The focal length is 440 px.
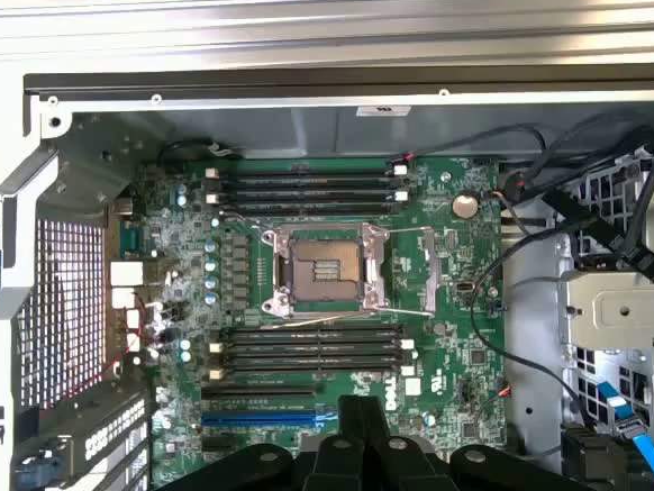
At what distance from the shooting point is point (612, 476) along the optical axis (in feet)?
0.92

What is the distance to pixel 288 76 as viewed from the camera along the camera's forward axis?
0.21 m

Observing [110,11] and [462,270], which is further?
[110,11]

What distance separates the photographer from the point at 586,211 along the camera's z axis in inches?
12.89

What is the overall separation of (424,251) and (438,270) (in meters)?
0.02

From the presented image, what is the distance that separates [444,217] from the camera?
0.36 m

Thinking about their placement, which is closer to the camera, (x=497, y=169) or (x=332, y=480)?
(x=332, y=480)

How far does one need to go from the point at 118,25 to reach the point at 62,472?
0.35 meters

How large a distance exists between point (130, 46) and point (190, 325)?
0.25 meters

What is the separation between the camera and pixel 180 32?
1.257ft

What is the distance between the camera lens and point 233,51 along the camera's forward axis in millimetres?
381

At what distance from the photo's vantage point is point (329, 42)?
38.0 centimetres

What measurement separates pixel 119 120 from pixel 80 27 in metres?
0.21

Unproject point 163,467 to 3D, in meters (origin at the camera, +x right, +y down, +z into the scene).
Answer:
(-0.132, 0.179, 0.353)

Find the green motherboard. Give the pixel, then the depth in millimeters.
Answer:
[452,306], 358 millimeters

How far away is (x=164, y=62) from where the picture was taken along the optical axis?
38.3 cm

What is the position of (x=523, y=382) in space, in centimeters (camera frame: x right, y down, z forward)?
(16.3, 11.4, 36.5)
